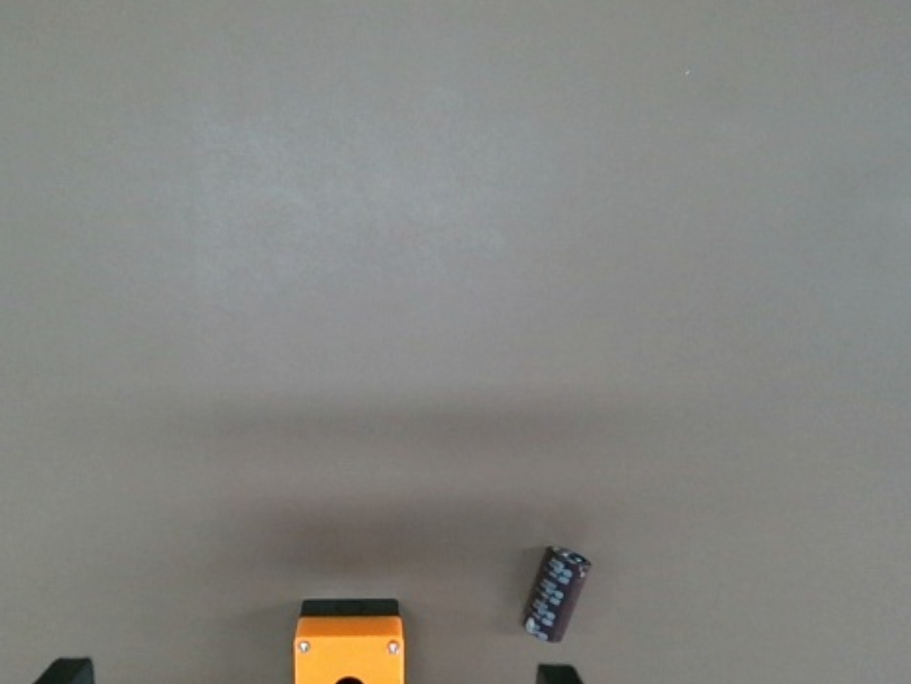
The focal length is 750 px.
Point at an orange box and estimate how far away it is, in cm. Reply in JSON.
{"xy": [348, 653], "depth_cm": 50.0}
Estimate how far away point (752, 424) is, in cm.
53.0
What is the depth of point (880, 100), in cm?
49.4
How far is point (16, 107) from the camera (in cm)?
48.8
